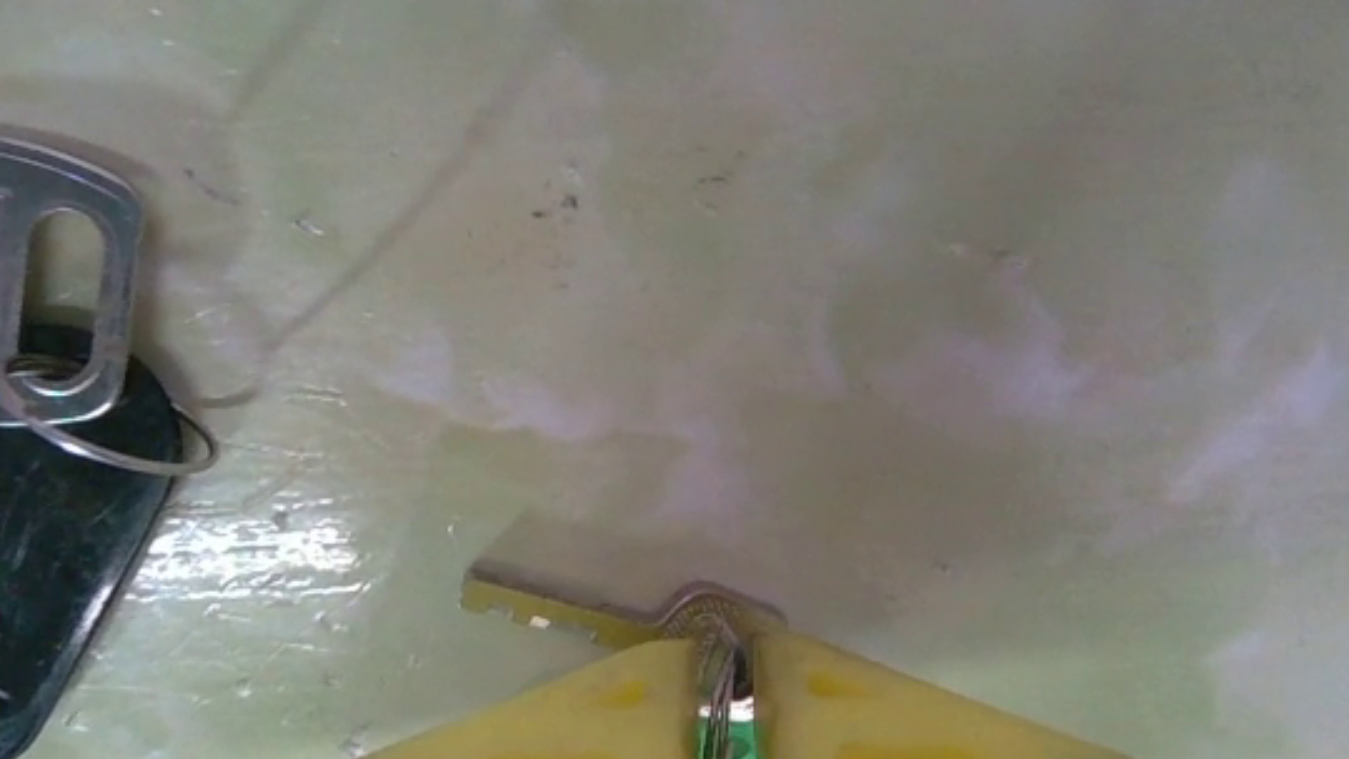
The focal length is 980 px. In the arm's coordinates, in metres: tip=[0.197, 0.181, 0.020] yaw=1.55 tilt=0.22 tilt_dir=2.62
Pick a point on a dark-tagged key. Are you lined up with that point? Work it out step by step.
Dark-tagged key: at (21, 532)
Where the gripper would land: (715, 620)
Error right in the picture ≈ -0.064 m
Error up in the picture ≈ 0.018 m
Picture right, in the arm's axes = (cos(yaw), sin(yaw)) = (cos(1.55), sin(1.55)) = (0.021, 1.000)
Picture up, in the arm's axes = (-sin(yaw), cos(yaw)) = (-1.000, 0.021)
Move = error right × picture right + error up × picture up = -0.064 × (0.021, 1.000) + 0.018 × (-1.000, 0.021) = (-0.019, -0.064) m
Goal = tip + move = (0.197, 0.181) + (-0.019, -0.064) = (0.178, 0.117) m
Distance to move = √((-0.019)² + (-0.064)²) = 0.067 m
Lined up (within 0.02 m)? 0.067 ≥ 0.02, so no
